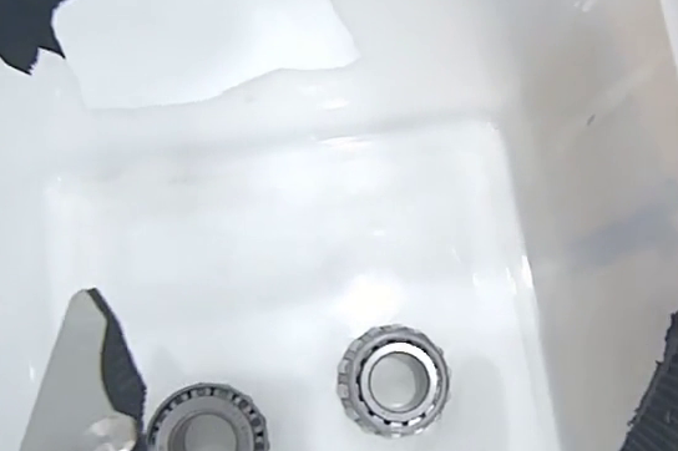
- How wide must the gripper open to fit around the bearing? [centimeters] No need to be exact.
- 4 cm
- Estimate depth: the bearing. [centimeters] No need to be exact.
- 20 cm
